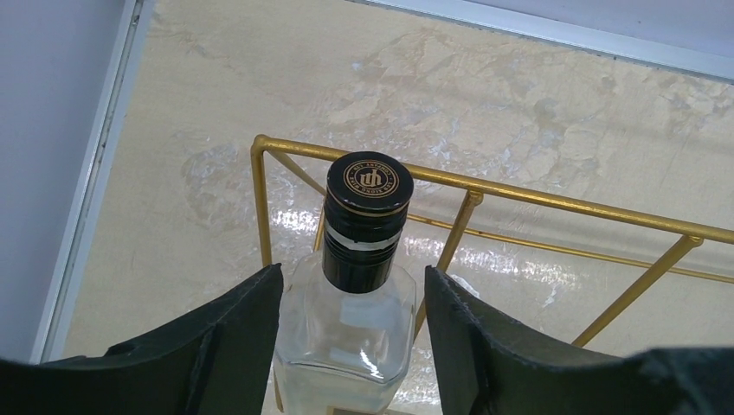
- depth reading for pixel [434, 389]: 0.339 meters
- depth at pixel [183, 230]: 0.350 meters
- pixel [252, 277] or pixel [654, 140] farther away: pixel [654, 140]
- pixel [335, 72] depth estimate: 0.354 meters
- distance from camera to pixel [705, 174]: 0.343 meters
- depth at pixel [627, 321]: 0.338 meters
